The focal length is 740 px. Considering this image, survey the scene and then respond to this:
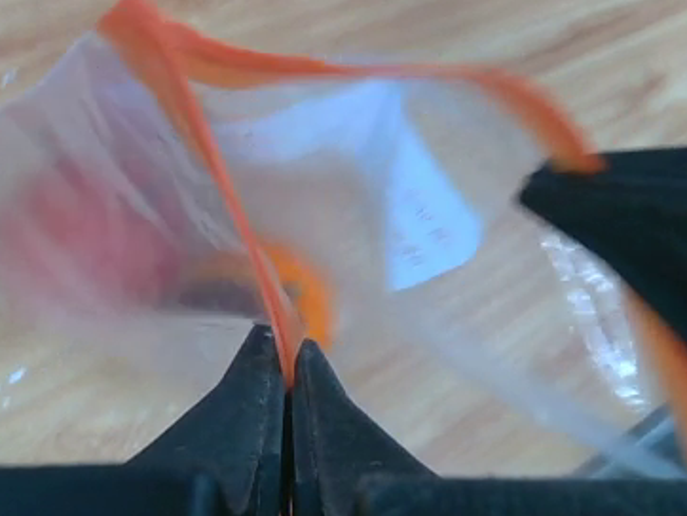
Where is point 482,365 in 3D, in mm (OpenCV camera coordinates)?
(86, 67, 468)

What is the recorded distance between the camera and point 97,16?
15.40 inches

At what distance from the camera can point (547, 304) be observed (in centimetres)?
49.6

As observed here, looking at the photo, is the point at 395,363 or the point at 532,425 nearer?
the point at 395,363

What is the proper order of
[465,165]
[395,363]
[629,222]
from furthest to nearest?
[465,165]
[395,363]
[629,222]

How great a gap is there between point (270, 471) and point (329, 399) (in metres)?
0.024

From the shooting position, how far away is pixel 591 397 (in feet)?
1.645

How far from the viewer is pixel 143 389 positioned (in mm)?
378

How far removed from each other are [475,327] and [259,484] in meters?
0.404

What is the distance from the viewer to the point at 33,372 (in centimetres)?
35.6

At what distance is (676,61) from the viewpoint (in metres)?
0.577

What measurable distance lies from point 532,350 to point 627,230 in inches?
12.34

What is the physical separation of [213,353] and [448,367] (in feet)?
0.499

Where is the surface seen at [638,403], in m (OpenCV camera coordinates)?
(0.201, 0.099, 0.519)

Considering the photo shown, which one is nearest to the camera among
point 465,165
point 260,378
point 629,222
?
point 260,378

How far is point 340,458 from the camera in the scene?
8.5cm

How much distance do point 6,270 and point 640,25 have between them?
476 millimetres

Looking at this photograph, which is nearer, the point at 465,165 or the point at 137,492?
the point at 137,492

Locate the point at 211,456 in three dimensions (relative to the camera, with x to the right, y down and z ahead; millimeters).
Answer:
(-15, 22, 83)

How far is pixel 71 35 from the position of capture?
0.384 metres

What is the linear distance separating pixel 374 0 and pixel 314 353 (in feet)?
1.262

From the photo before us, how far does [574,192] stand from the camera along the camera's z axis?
187 mm

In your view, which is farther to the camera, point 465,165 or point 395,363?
point 465,165
